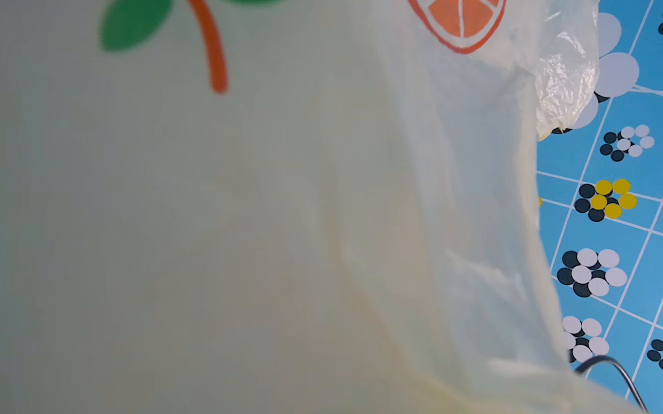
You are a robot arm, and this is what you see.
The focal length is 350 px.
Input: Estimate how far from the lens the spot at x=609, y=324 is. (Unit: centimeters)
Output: Roughly 64.2 centimeters.
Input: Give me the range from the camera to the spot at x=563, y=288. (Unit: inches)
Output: Roughly 27.2 inches.
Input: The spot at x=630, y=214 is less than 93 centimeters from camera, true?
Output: Yes.
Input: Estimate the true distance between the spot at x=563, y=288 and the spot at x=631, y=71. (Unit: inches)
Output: Roughly 16.5 inches.
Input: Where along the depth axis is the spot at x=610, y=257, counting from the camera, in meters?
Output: Roughly 0.627 meters.
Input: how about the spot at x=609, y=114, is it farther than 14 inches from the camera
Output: Yes.
